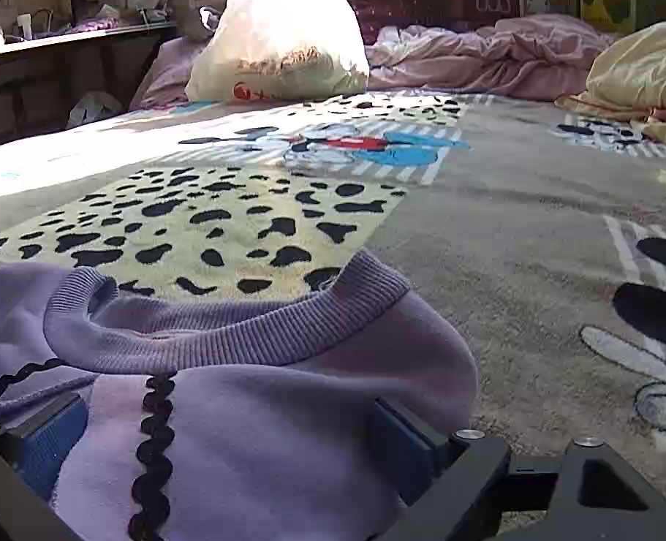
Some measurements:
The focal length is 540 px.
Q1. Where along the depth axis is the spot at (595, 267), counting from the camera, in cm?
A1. 33 cm

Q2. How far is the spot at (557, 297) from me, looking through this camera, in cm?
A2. 30 cm

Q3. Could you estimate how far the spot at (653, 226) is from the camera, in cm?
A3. 40 cm

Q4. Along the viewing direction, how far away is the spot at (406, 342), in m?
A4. 0.16 m

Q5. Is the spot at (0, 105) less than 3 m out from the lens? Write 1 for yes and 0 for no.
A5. 1

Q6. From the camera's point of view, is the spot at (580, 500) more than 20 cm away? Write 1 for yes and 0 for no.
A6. 0

